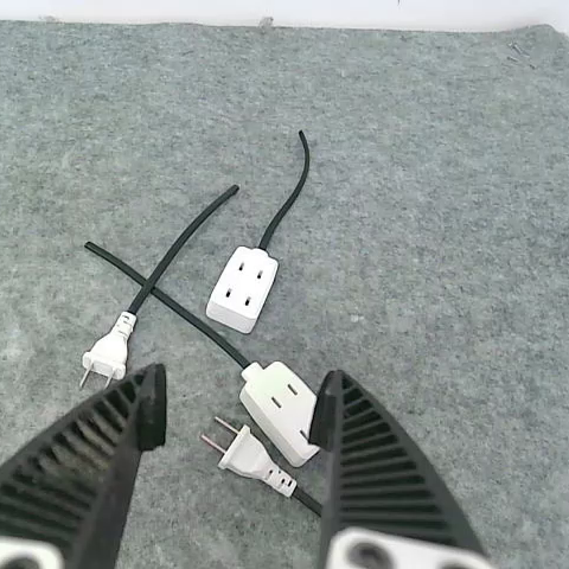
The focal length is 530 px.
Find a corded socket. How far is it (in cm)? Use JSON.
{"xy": [243, 288], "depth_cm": 30.9}
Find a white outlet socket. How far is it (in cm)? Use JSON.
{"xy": [279, 410], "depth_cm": 27.4}
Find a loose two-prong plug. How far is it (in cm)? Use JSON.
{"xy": [236, 448], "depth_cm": 26.8}
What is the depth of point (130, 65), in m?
0.432
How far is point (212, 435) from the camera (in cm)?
28.4
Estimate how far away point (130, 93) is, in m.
0.415
